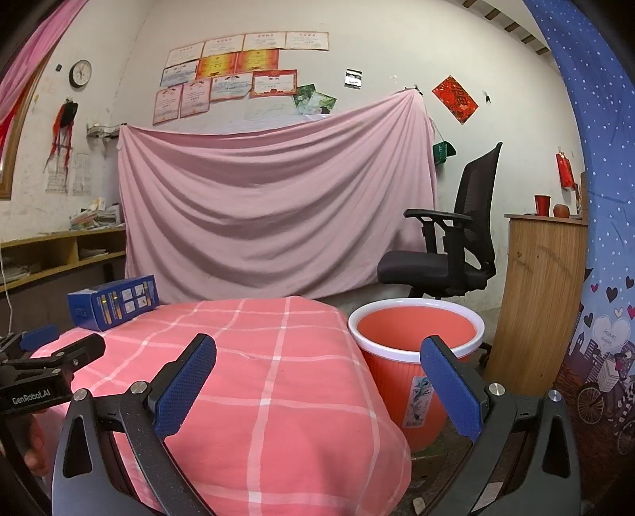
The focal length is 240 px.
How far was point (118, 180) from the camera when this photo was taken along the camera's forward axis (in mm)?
1082

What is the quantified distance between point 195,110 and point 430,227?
1485mm

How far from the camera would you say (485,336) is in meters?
1.132

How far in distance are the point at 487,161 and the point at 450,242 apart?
1.398ft

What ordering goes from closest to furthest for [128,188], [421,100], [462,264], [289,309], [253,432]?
1. [253,432]
2. [289,309]
3. [462,264]
4. [128,188]
5. [421,100]

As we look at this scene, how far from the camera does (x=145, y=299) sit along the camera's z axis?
43.0cm

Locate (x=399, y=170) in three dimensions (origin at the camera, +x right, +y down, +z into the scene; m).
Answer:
(0.465, -0.524, 1.224)

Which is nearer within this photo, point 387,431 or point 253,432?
point 253,432

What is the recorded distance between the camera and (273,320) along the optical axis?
0.439 metres

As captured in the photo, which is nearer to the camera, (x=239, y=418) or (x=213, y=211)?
(x=239, y=418)

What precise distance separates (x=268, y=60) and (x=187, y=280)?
4.586 ft

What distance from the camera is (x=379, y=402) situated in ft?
0.749

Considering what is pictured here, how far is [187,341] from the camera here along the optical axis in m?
0.314

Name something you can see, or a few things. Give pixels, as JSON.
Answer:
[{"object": "wooden cabinet", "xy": [540, 302]}]

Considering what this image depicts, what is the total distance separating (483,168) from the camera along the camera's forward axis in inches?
29.22

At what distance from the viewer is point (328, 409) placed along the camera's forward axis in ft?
0.639

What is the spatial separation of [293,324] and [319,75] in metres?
1.443

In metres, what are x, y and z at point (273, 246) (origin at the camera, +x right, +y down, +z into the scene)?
(-0.212, -0.097, 1.233)
